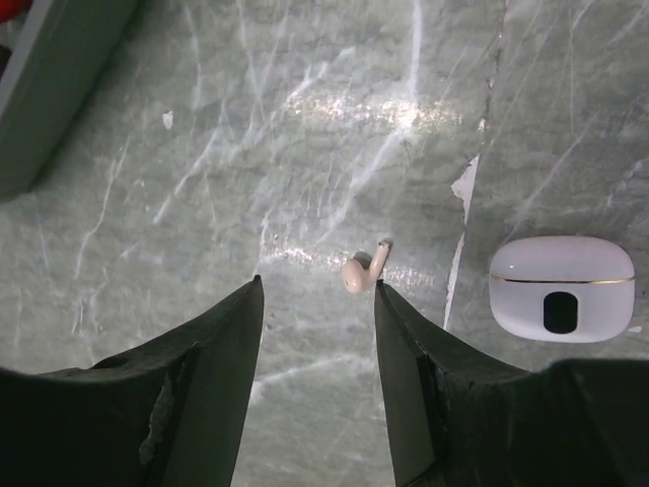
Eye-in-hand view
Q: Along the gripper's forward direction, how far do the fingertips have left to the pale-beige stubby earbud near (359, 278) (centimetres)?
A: 4.0 cm forward.
